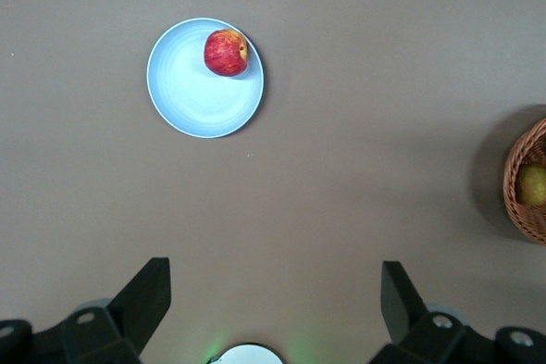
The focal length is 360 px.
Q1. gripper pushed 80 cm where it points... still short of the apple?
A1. Nope

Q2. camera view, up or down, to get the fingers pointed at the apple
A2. Up

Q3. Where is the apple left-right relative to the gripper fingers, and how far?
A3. 10.2 cm to the left

